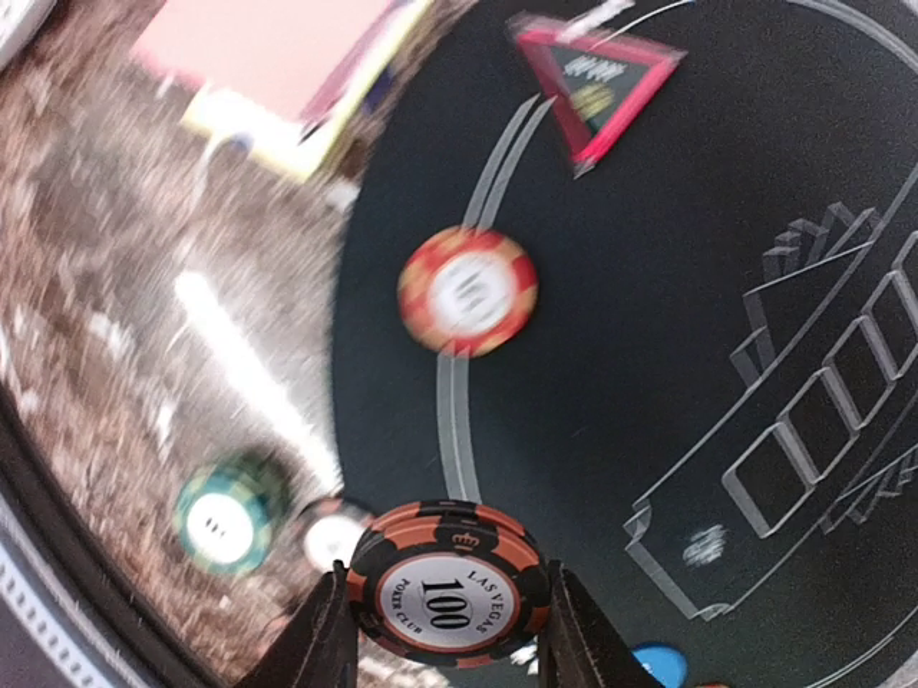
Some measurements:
Q: Can you estimate how wide the red-and-white chip at (466, 285) actually is? Tell me briefly.
A: Approximately 4.7 cm.
Q: Estimate the distance from the camera to the red-and-white chip at (466, 285). Tell me briefly.
A: 16.5 cm, roughly.
